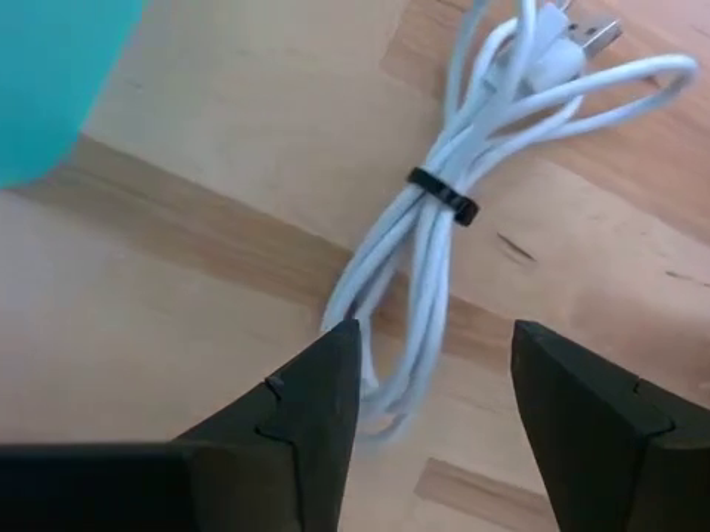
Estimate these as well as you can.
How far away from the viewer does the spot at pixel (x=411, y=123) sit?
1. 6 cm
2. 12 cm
2.

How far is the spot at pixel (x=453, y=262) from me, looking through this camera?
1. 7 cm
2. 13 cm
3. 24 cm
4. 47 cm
2.

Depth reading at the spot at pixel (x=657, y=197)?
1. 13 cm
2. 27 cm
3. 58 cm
1.

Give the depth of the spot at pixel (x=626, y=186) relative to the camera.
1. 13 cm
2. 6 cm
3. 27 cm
1.

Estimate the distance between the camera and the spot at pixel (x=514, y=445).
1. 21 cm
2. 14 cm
2.

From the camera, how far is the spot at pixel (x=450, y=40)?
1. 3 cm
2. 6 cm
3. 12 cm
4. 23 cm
3.

